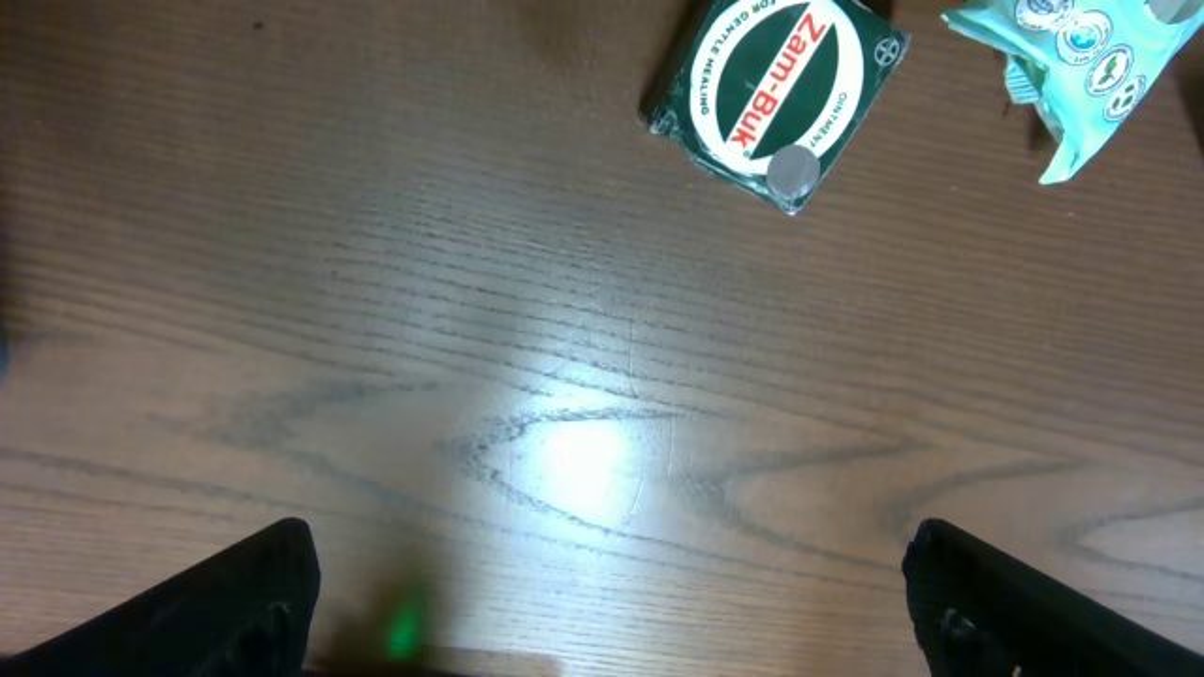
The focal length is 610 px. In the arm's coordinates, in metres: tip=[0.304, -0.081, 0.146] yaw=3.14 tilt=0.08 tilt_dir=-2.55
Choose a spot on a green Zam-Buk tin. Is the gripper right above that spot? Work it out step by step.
Green Zam-Buk tin: pixel (779, 68)
Going straight down, the gripper lands at: (580, 263)
Error right in the picture ≈ 0.062 m
Error up in the picture ≈ 0.070 m
Picture right, in the arm's axes = (cos(yaw), sin(yaw)) = (cos(3.14), sin(3.14)) = (-1.000, 0.002)
Picture up, in the arm's axes = (-sin(yaw), cos(yaw)) = (-0.002, -1.000)
Move = error right * picture right + error up * picture up = 0.062 * (-1.000, 0.002) + 0.070 * (-0.002, -1.000) = (-0.062, -0.070) m
New position = tip + move = (0.304, -0.081) + (-0.062, -0.070) = (0.242, -0.151) m
Distance to move = sqrt((-0.062)^2 + (-0.070)^2) = 0.094 m
Lined up (within 0.02 m)? 0.094 >= 0.02, so no
